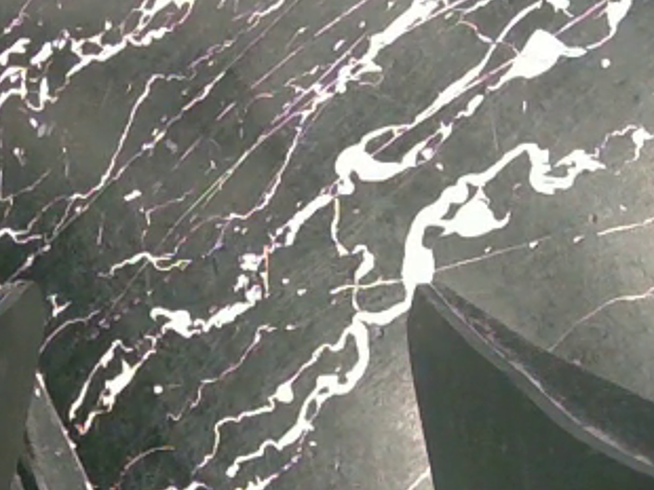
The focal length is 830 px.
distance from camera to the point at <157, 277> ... 0.357 m
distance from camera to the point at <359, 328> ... 0.316 m
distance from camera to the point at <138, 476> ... 0.348 m
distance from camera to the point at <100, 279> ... 0.370 m
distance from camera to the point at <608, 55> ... 0.290 m
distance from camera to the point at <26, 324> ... 0.136 m
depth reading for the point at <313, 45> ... 0.339 m
